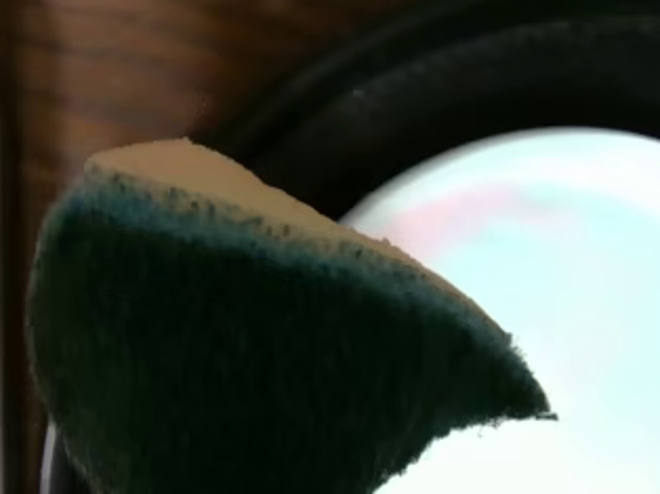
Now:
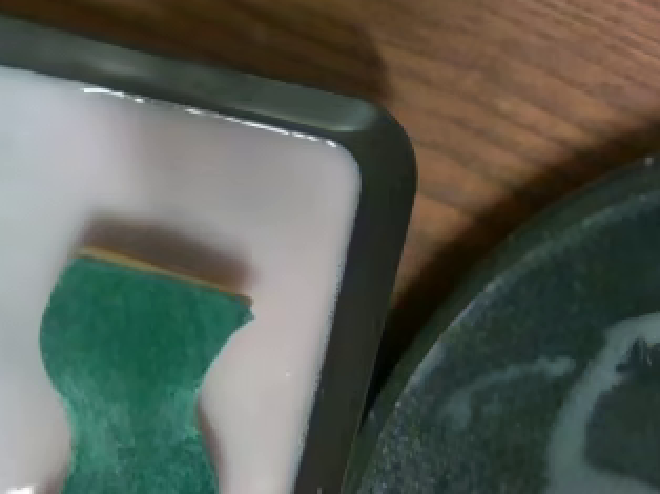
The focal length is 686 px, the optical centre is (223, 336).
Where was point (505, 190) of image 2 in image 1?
[203, 94]
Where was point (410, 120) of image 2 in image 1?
[63, 25]
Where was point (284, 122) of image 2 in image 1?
out of view
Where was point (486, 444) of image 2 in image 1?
hidden
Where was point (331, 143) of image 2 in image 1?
out of view
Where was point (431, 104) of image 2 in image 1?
out of view
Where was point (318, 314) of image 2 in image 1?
out of view
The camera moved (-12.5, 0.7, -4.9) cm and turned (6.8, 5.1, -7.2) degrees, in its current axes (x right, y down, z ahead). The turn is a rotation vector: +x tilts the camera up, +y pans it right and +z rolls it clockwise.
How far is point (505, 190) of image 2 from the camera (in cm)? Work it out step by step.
In image 1: (203, 94)
Lens distortion: small
Corrected for the turn = (203, 94) rotated by (-6.8, -5.1, 7.2) degrees = (168, 177)
Shift in x = 168 − 505 = -337 px
Pixels from centre = 168 − 223 = -55 px
Depth = (focal length × move right − pixels from centre × move ahead) / shift = (686 × (-12.5) − (-55) × (-4.9)) / (-337) = (-8575 − 269.5) / (-337) = -8844.5 / (-337) = 26.2 cm
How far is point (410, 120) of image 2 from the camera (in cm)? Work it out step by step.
In image 1: (63, 25)
Lens distortion: small
Corrected for the turn = (63, 25) rotated by (-6.8, -5.1, 7.2) degrees = (41, 92)
Shift in x = 41 − 410 = -369 px
Pixels from centre = 41 − 223 = -182 px
Depth = (focal length × move right − pixels from centre × move ahead) / shift = (686 × (-12.5) − (-182) × (-4.9)) / (-369) = (-8575 − 891.8) / (-369) = -9466.8 / (-369) = 25.7 cm
